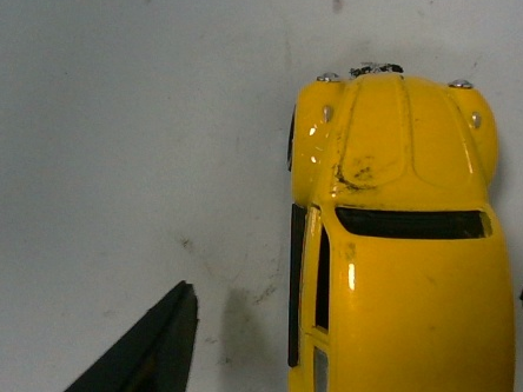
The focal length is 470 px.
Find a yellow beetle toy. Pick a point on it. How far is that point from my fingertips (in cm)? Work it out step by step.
Where the fingertips would meet: at (338, 286), depth ≈ 10.0 cm
Yellow beetle toy: at (402, 283), depth ≈ 8.6 cm
Ahead = object depth - fingertip depth = 8.6 - 10.0 = -1.4 cm
Right of the fingertips ≈ 1.1 cm
Down from the fingertips ≈ -0.4 cm
Straight-line distance = √(ahead² + right² + down²) = √((-1.4)² + 1.1² + (-0.4)²) = 1.8 cm
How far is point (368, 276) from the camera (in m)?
0.086
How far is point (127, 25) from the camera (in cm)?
13.4
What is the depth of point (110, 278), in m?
0.121
